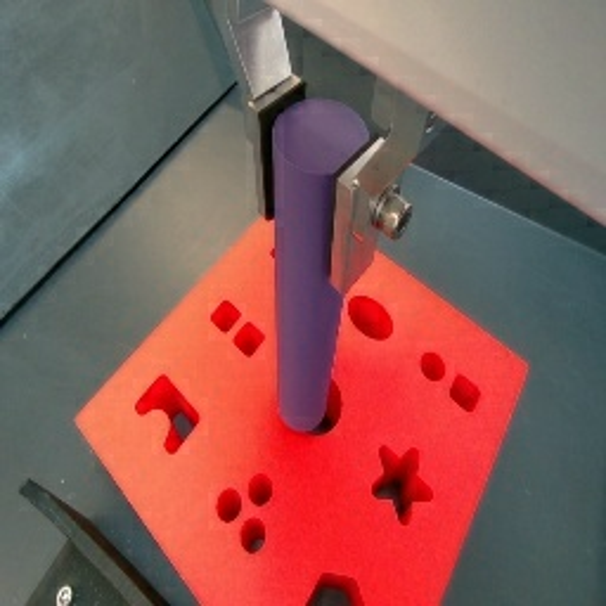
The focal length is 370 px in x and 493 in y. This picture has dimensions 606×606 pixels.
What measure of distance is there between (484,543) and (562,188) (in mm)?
258

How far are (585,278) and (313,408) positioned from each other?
1.054 ft

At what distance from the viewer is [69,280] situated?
1.179 feet

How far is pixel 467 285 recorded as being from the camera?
36.0cm

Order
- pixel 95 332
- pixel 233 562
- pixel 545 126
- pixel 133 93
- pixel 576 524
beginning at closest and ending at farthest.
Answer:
pixel 545 126 → pixel 233 562 → pixel 576 524 → pixel 95 332 → pixel 133 93

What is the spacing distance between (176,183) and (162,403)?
0.221m

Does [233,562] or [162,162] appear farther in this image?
[162,162]

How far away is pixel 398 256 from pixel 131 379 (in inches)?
10.27

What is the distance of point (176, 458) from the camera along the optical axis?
23.4 centimetres

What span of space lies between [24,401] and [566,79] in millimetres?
374

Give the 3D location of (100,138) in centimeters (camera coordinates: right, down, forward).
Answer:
(-21.2, -13.3, 39.6)

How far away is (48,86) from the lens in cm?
37.2

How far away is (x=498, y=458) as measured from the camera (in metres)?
0.286

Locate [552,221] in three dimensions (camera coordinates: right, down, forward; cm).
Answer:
(27.4, -6.5, 39.0)

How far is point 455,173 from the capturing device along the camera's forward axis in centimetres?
42.0

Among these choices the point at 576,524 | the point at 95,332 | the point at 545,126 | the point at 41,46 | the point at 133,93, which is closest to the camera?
the point at 545,126

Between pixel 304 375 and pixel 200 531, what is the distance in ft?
0.315

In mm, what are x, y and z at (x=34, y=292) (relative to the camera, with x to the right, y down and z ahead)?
(-253, -8, 353)

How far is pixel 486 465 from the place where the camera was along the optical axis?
233mm

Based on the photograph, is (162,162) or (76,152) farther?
(162,162)

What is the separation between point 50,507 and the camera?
0.207m

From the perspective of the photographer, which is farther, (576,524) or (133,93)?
(133,93)

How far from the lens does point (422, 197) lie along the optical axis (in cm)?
41.6
